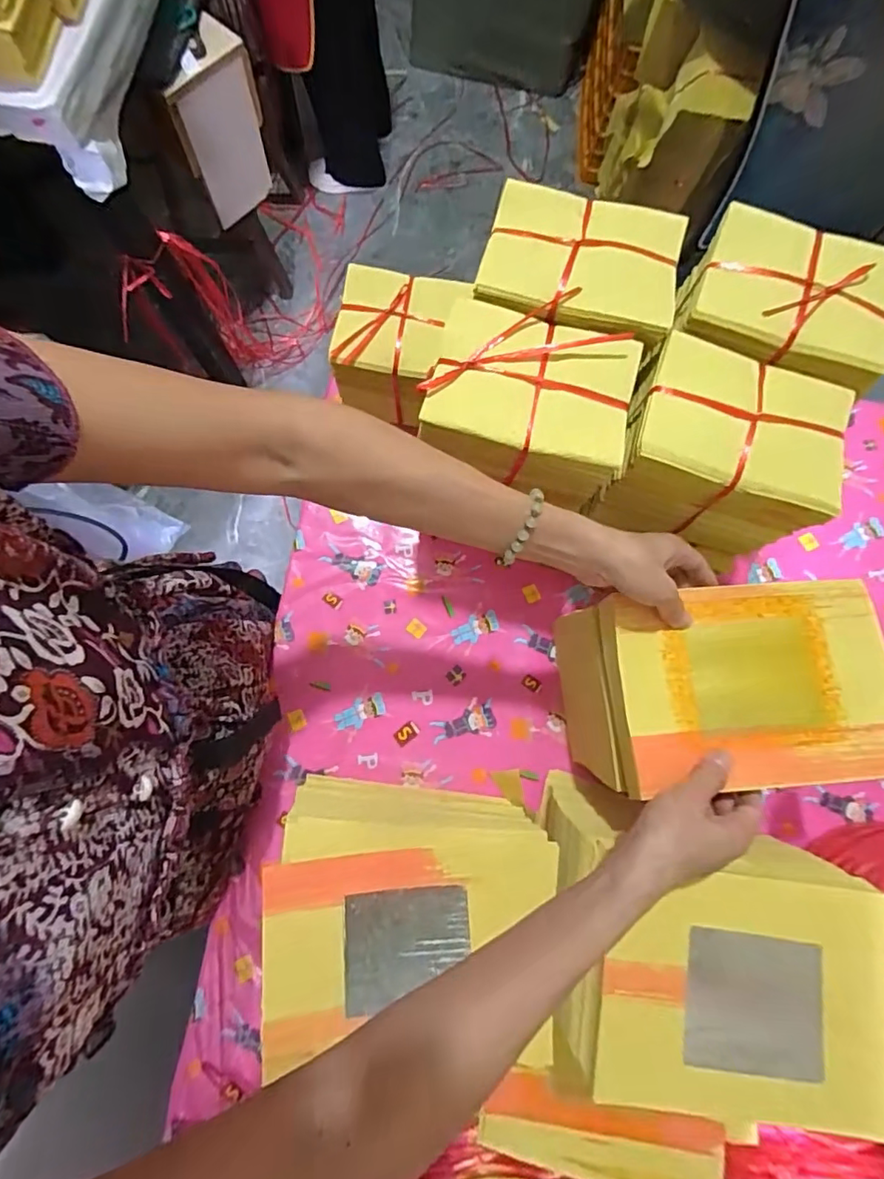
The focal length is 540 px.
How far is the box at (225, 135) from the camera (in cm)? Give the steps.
Edge pixels: (204, 12), (254, 211)
Physical size ≈ 43.9 cm
Size in the image = √((254 - 204)² + (211 - 12)²) = 205 px
Depth = focal length · physical size / size in the image = 540 · 43.9 / 205 = 115.6 cm
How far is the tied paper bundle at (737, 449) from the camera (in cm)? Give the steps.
Edge pixels: (628, 424), (841, 507)
Physical size ≈ 20.9 cm
Size in the image = √((841 - 628)² + (507 - 424)²) = 229 px
Depth = focal length · physical size / size in the image = 540 · 20.9 / 229 = 49.3 cm
